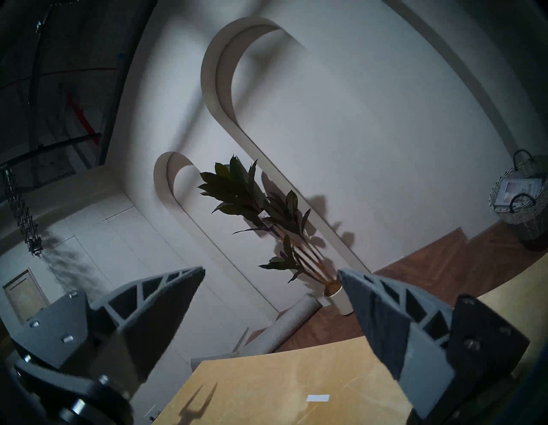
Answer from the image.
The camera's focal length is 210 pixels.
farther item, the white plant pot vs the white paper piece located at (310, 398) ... The white plant pot.
